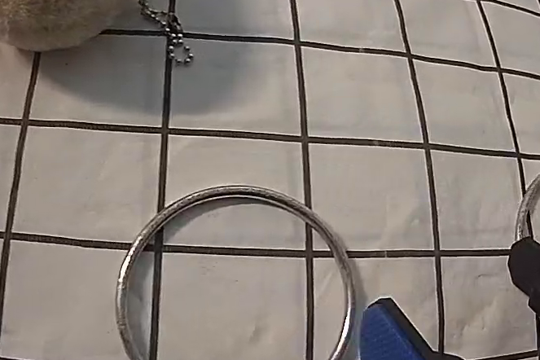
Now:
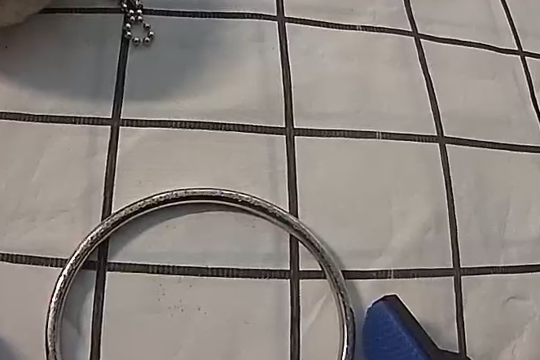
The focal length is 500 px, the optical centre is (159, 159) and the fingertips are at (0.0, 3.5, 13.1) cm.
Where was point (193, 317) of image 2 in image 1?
[231, 286]
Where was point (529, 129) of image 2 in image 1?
[502, 136]
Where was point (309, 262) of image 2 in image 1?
[321, 244]
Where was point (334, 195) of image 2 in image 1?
[340, 191]
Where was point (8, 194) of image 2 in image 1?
[78, 190]
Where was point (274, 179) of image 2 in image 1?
[293, 178]
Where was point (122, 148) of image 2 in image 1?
[171, 153]
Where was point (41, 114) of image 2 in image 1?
[102, 123]
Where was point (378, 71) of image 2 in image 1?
[377, 88]
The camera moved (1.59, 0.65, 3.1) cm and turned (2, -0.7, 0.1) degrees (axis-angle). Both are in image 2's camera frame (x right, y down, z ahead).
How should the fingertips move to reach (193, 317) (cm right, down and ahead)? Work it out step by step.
Same point in image 1: (231, 286)
Lens distortion: small
With the camera's turn undone = (231, 286) rotated by (-2, 0.7, -0.1) degrees = (238, 305)
Parallax in x = 238 - 193 = 45 px
Pixels from centre = 238 - 159 = 79 px
Depth = (focal length * move right - pixels from centre * move ahead) / parallax = (500 * 1.59 - 79 * 3.1) / 45 = (795 - 244.9) / 45 = 550.1 / 45 = 12.2 cm
Right of the camera ≈ 0.9 cm
Down from the camera ≈ 4.0 cm
Offset = (right, down, depth) - fingertips = (0.9, 4.0, 12.2) - (0.0, 3.5, 13.1) = (0.9, 0.5, -0.9) cm
Would the fingertips close on that exact spot? yes
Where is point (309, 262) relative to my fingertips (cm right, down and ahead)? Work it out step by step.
Same point in image 1: (321, 244)
Lens distortion: too large to triangulate
Estimated depth ≈ 11.9 cm
Right of the camera ≈ 3.8 cm
Down from the camera ≈ 2.6 cm
Offset = (right, down, depth) - fingertips = (3.8, 2.6, 11.9) - (0.0, 3.5, 13.1) = (3.8, -0.9, -1.2) cm
Would the fingertips close on that exact spot? maybe
